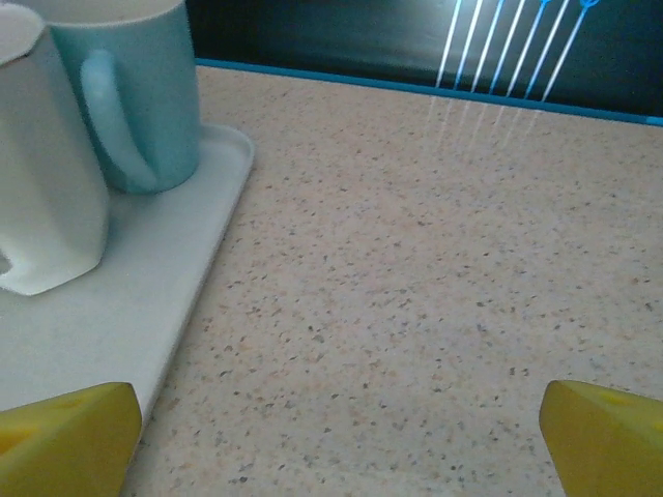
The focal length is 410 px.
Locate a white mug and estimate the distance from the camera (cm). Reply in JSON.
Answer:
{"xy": [41, 176], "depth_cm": 15.8}

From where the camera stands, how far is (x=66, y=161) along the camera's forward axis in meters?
0.17

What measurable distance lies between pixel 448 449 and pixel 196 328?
12.6 cm

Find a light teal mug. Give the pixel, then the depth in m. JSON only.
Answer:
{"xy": [135, 93], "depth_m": 0.199}

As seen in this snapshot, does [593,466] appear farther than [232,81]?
No

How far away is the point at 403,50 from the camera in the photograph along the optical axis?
0.40 m

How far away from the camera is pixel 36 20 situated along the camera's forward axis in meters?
0.15

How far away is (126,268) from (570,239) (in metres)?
0.27

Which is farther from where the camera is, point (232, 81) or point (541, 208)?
point (232, 81)

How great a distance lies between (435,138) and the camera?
33.3cm

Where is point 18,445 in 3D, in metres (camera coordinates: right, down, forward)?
(-0.050, 0.031, 0.064)

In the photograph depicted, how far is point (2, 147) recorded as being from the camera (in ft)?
0.46

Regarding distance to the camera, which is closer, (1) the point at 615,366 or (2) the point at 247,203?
(1) the point at 615,366

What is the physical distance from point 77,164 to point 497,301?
0.708 feet

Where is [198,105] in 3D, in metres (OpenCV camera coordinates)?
(-0.084, -0.092, 0.250)

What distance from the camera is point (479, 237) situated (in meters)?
0.26

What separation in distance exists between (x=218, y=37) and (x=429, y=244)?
13.00 inches

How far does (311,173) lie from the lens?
0.945 ft

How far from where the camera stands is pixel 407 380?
0.19 m
